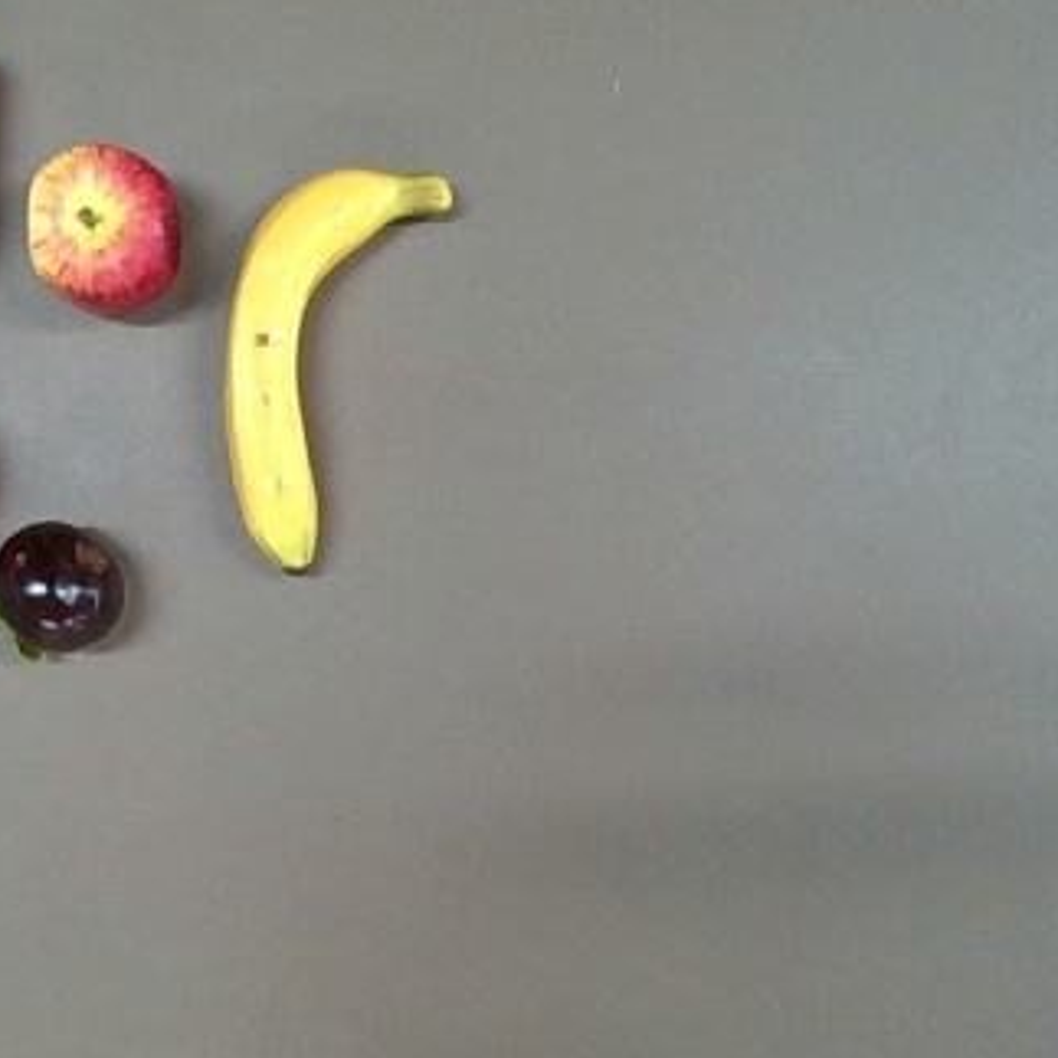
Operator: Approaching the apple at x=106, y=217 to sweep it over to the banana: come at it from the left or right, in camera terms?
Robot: Left.
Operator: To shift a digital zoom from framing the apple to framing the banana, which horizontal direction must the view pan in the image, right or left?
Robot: Right.
